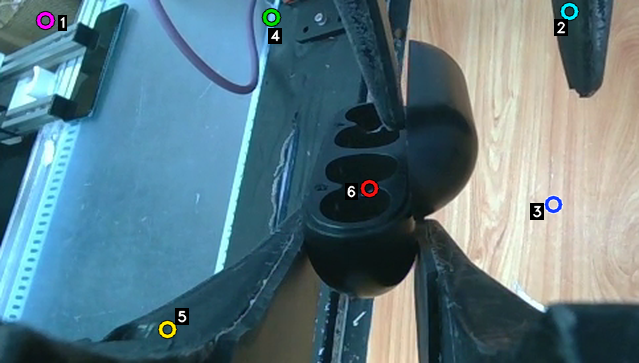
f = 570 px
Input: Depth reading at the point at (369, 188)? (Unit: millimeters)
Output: Roughly 121 mm from the viewpoint.
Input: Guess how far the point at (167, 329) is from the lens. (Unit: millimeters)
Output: That's 78 mm.
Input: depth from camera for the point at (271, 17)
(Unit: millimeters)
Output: Maybe 555 mm.
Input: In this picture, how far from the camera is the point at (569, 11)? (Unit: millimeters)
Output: Depth: 115 mm.
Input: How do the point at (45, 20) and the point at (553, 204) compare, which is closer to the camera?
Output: The point at (553, 204), I think.
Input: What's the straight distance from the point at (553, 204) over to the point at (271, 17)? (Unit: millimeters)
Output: About 348 mm, straight-line.
